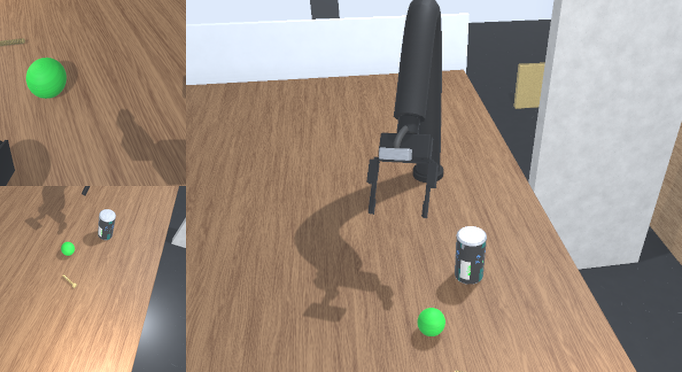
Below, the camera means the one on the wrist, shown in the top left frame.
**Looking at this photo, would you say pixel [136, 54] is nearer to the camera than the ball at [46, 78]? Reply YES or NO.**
NO

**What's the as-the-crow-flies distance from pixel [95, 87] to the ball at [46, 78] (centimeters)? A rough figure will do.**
8 centimeters

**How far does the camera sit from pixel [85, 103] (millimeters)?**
331 millimeters

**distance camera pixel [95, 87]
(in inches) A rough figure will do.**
13 inches

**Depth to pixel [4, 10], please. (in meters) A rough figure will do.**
0.48 meters

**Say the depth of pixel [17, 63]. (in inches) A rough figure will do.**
15 inches

